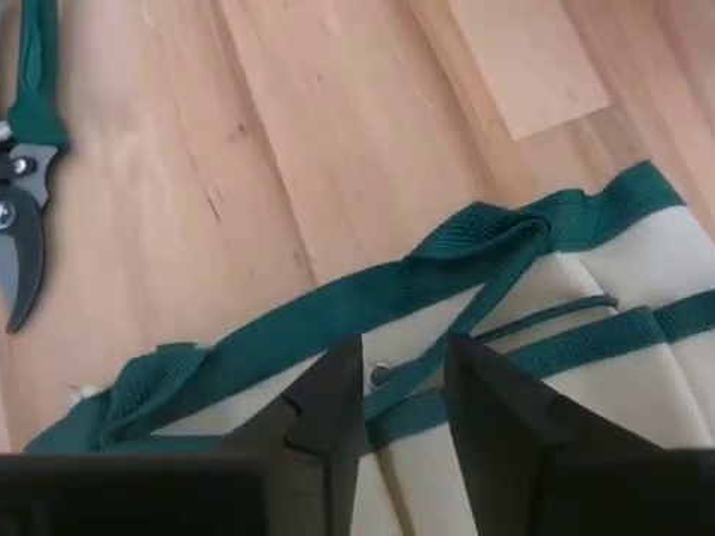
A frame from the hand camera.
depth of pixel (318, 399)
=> 7.1 centimeters.
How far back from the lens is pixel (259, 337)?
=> 18.0 centimeters.
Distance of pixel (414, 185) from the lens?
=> 19.4 centimeters.
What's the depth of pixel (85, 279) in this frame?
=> 20.3 centimeters.
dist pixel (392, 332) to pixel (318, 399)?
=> 10.9 centimeters.
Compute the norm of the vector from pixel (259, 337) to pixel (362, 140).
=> 9.0 centimeters.
